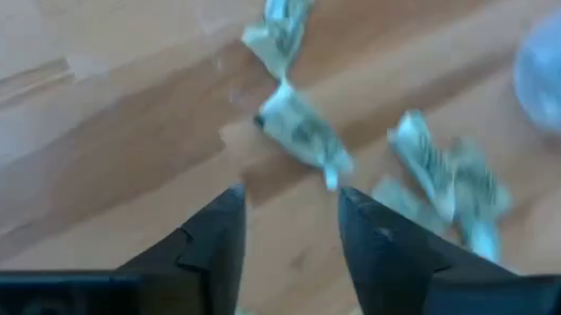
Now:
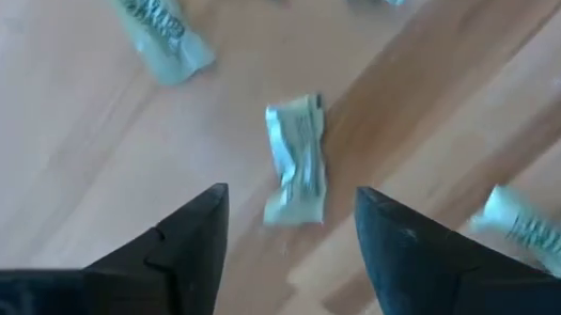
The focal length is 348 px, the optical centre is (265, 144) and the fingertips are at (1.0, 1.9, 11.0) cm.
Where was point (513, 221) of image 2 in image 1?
[416, 142]
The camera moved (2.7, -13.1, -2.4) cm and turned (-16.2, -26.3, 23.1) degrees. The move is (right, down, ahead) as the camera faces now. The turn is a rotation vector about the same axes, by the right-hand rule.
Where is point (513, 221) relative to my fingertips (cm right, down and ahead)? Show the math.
Same point in image 1: (416, 142)
Lens distortion: small
Without the rotation = (416, 142) rotated by (16.2, 26.3, -23.1) degrees = (652, -119)
Disparity in y = -119 - 221 = -340 px
Pixels from centre = -119 - 144 = -263 px
Depth = (focal length × move down - pixels from centre × move ahead) / disparity = (348 × (-13.1) - (-263) × (-2.4)) / (-340) = (-4558.8 - 631.2) / (-340) = -5190 / (-340) = 15.3 cm
Right of the camera ≈ 11.1 cm
Down from the camera ≈ 3.4 cm
Offset = (right, down, depth) - fingertips = (11.1, 3.4, 15.3) - (1.0, 1.9, 11.0) = (10.1, 1.5, 4.3) cm
Is that point where the fingertips would close? no
